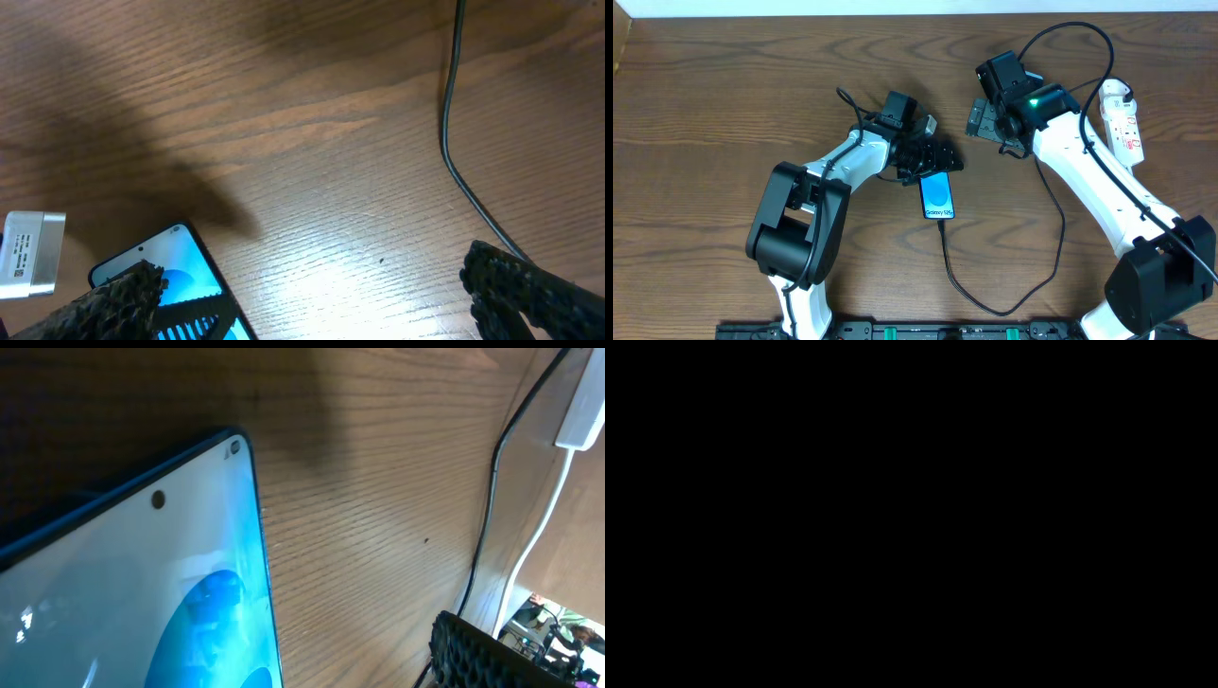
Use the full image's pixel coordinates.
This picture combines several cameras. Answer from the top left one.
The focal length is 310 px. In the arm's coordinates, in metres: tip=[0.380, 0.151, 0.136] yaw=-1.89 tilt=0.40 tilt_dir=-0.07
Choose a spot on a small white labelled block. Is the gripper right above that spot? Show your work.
Small white labelled block: at (34, 255)
Spot straight below the gripper: (319, 205)
Error right in the picture ≈ -0.140 m
Error up in the picture ≈ -0.014 m
Picture right, in the arm's axes = (cos(yaw), sin(yaw)) = (cos(-1.89), sin(-1.89)) = (-0.314, -0.949)
Picture up, in the arm's axes = (-sin(yaw), cos(yaw)) = (0.949, -0.314)
Move = error right · picture right + error up · picture up = -0.140 · (-0.314, -0.949) + (-0.014) · (0.949, -0.314) = (0.031, 0.137) m
Goal = tip + move = (0.380, 0.151) + (0.031, 0.137) = (0.411, 0.288) m
Distance to move = √(0.031² + 0.137²) = 0.140 m
Lined up (within 0.02 m)? 0.140 ≥ 0.02, so no
